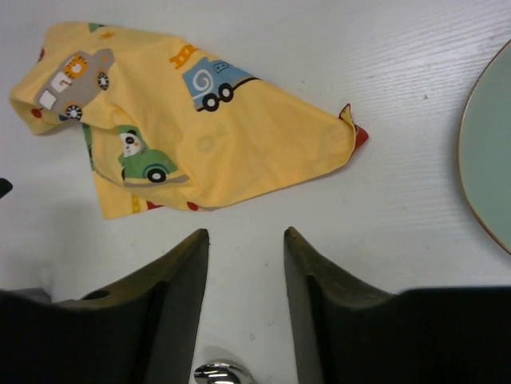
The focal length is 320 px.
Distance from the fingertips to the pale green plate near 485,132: 193 millimeters.
